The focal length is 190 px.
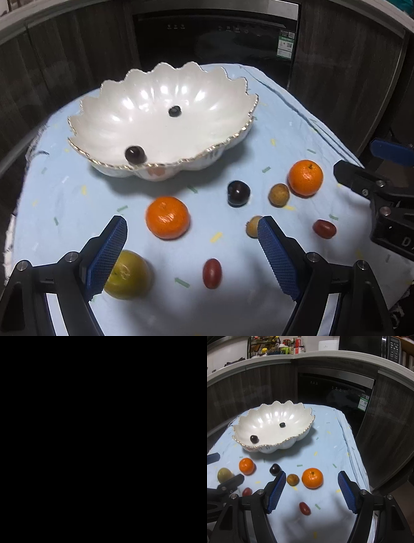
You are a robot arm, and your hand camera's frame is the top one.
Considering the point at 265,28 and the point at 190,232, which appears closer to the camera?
the point at 190,232

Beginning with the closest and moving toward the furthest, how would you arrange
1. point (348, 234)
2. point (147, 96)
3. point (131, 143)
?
point (348, 234) < point (131, 143) < point (147, 96)

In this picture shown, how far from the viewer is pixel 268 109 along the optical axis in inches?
13.55

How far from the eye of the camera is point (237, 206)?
0.22 metres

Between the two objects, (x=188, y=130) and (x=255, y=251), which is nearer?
(x=255, y=251)

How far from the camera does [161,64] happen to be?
345mm

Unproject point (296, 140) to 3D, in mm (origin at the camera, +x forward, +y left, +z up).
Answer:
(288, -147, 45)

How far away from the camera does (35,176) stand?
23.2cm

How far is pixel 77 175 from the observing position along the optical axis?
0.24 metres

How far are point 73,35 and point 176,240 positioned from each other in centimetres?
67.0

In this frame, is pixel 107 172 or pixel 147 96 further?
pixel 147 96

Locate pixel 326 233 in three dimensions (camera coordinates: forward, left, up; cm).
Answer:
(17.8, -13.6, -7.3)

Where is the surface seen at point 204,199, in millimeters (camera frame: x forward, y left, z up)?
(224, 3, -37)

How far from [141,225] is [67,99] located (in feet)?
1.89

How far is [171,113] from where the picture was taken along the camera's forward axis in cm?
31.7

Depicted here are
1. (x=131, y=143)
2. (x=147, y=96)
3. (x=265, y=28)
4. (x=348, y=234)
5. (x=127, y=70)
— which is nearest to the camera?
(x=348, y=234)

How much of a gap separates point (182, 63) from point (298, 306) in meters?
0.72

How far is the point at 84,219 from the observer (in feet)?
0.65

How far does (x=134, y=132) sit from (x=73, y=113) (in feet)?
0.69

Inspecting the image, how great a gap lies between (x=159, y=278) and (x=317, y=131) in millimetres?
327

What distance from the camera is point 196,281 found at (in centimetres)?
16.1

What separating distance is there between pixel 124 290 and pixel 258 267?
12.6 cm

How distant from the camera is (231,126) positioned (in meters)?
0.28
